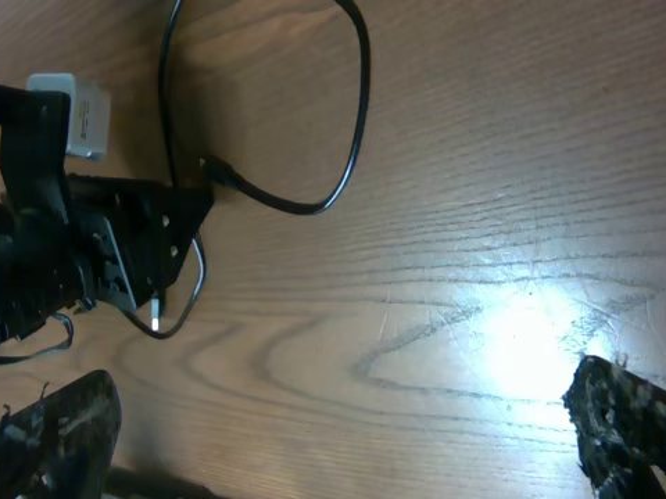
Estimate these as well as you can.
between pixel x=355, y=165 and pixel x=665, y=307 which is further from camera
Pixel x=355, y=165.

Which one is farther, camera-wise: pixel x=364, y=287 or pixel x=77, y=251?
Pixel x=364, y=287.

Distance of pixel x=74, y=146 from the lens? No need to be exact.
About 24 centimetres.

